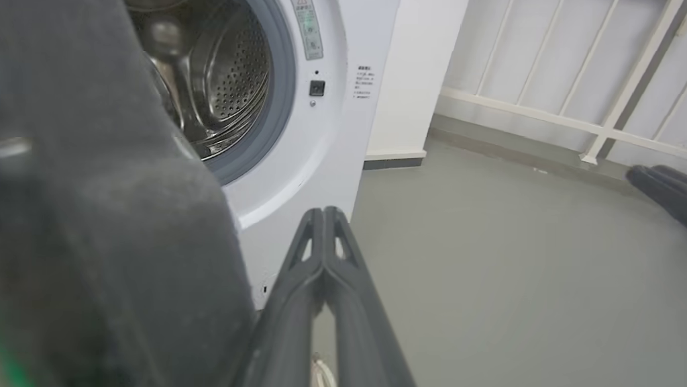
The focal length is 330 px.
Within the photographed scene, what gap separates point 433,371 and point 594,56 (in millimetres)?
1563

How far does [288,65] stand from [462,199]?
983 mm

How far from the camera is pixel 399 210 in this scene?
1118 mm

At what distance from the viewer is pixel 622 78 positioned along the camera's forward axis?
145.2 cm

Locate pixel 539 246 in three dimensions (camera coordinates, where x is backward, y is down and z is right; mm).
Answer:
(-1069, 171, 631)

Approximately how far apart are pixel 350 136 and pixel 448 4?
2.764 ft

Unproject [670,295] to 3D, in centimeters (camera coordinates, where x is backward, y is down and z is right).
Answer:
(-95.2, 30.3, 97.0)

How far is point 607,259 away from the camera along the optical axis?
1.062m

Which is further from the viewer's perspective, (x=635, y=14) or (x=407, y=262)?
(x=635, y=14)

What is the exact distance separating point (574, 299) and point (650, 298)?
0.261m

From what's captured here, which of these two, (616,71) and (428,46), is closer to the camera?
(428,46)

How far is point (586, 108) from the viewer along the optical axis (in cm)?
156.6

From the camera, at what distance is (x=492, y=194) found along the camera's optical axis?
1.325 meters

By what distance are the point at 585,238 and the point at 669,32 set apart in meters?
0.958

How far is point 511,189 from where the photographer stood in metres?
1.384

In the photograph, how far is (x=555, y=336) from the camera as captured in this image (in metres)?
0.770

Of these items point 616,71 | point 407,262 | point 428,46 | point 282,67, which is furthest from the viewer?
point 616,71

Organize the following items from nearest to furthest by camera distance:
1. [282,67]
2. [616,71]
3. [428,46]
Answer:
[282,67]
[428,46]
[616,71]

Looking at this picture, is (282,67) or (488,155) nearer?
(282,67)

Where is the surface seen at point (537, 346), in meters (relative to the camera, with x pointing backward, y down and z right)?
(-0.739, 0.346, 0.438)

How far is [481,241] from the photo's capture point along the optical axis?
1047 millimetres

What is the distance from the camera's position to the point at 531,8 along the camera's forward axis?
1.451 m

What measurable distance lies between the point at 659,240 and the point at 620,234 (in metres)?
0.151
